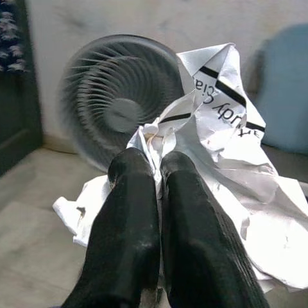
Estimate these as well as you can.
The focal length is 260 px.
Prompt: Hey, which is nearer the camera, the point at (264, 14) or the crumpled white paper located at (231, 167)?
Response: the crumpled white paper located at (231, 167)

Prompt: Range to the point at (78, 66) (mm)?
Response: 438 millimeters

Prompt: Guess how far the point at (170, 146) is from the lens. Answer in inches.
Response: 4.2 inches

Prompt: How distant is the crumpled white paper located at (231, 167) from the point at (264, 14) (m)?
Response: 1.073 meters

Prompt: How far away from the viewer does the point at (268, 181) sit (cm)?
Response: 10.8 centimeters

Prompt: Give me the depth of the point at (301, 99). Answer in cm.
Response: 93.9 centimeters

